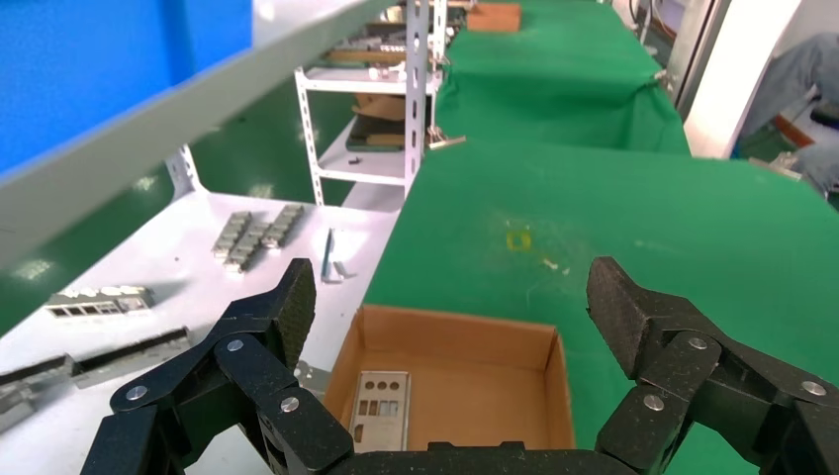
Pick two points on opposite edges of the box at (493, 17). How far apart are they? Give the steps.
Actual size ≈ 19.9 cm
Edges: (467, 17), (520, 17)
Size in pixels = 520 - 467 = 53 px
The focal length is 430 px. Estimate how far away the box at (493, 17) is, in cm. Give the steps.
Distance from the camera = focal length * actual size / size in pixels = 430 * 19.9 / 53 = 161.5 cm
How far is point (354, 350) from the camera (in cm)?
38.4
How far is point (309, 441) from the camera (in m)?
0.076
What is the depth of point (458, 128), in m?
1.287
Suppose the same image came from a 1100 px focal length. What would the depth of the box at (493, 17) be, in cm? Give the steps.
Distance from the camera = focal length * actual size / size in pixels = 1100 * 19.9 / 53 = 413.0 cm
